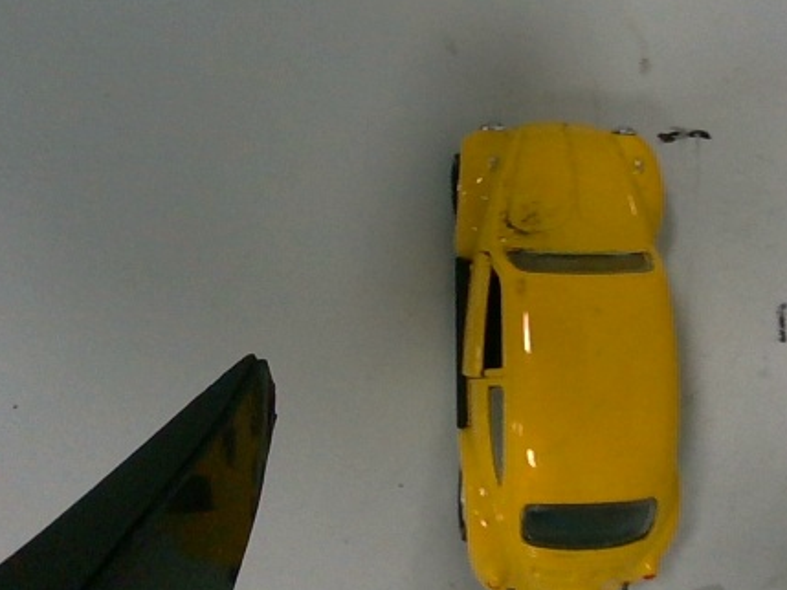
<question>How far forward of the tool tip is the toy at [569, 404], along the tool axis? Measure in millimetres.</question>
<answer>18 mm</answer>
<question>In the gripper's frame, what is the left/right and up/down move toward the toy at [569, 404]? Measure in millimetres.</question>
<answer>8 mm right, 27 mm down</answer>
